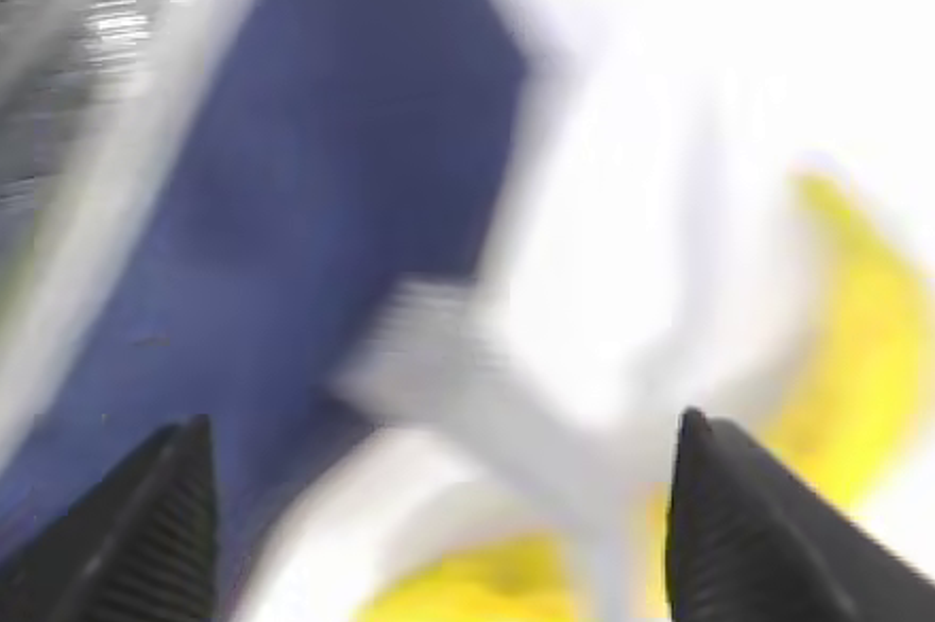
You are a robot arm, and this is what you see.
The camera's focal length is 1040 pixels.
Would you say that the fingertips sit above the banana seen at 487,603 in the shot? yes
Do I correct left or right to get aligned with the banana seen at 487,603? right
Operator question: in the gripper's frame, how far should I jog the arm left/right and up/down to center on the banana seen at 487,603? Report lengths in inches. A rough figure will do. 1 to the right; 6 down
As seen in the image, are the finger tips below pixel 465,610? no
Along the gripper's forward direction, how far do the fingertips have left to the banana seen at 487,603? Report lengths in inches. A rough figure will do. 6
